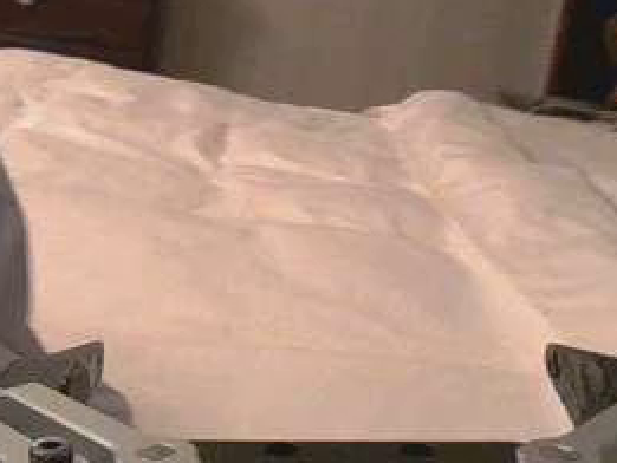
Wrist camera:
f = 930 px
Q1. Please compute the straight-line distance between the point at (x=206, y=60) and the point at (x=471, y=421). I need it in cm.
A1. The distance from the point at (x=206, y=60) to the point at (x=471, y=421) is 332.4 cm.

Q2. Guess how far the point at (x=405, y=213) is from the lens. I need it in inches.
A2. The range from the camera to the point at (x=405, y=213) is 41.0 in.

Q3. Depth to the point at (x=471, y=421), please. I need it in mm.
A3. Along the camera's viewing axis, the point at (x=471, y=421) is 591 mm out.

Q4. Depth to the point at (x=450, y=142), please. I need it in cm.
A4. The estimated depth of the point at (x=450, y=142) from the camera is 135.7 cm.

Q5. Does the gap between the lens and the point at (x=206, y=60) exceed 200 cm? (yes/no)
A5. yes

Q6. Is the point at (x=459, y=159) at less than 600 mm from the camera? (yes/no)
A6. no

